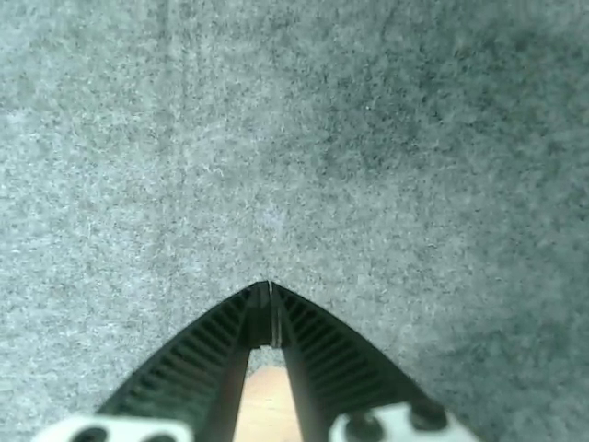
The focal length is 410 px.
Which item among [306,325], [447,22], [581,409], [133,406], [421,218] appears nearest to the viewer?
[133,406]

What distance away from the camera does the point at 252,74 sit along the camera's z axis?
0.160 meters

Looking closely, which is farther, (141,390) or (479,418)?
(479,418)

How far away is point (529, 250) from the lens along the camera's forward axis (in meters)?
0.184

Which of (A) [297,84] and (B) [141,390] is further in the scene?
(A) [297,84]

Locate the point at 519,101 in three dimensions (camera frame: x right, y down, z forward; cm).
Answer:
(8.8, -4.7, 16.2)

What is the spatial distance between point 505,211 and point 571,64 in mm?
60

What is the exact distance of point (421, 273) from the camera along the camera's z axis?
18.7cm

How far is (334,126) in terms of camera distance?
6.55 inches

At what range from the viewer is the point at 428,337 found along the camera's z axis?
0.640 feet

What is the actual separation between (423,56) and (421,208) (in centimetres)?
6.0

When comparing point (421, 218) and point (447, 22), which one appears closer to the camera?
point (447, 22)

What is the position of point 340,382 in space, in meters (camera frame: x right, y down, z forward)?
(0.010, 0.034, 0.089)

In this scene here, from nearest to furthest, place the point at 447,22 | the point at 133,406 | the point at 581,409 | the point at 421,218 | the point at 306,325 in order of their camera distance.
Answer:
1. the point at 133,406
2. the point at 306,325
3. the point at 447,22
4. the point at 421,218
5. the point at 581,409

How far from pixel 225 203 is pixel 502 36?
0.124 m

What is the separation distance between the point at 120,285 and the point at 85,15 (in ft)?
0.370

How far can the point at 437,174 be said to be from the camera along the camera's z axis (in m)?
0.173

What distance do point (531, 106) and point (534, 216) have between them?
47 mm

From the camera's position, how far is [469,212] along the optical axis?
0.178 meters

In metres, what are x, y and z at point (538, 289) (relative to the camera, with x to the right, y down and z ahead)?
(0.111, 0.031, 0.189)

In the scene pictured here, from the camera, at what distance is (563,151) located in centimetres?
16.9

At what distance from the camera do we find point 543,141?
0.549ft

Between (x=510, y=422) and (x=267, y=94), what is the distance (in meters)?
0.194
